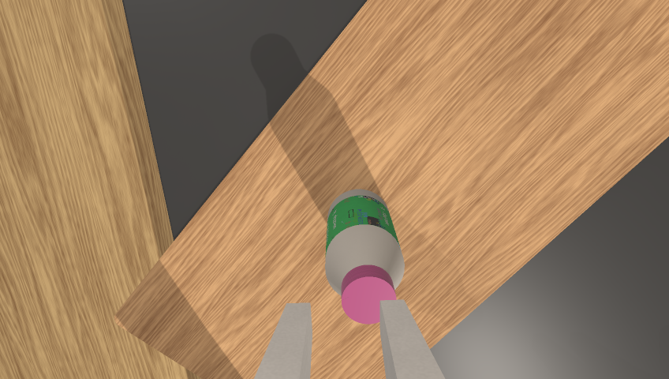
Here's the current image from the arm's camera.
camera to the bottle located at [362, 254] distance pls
24.7cm
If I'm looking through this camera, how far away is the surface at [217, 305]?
36.9cm
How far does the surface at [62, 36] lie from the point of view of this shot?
111.4cm
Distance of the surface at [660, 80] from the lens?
30.7cm
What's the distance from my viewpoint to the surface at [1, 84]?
115.5cm
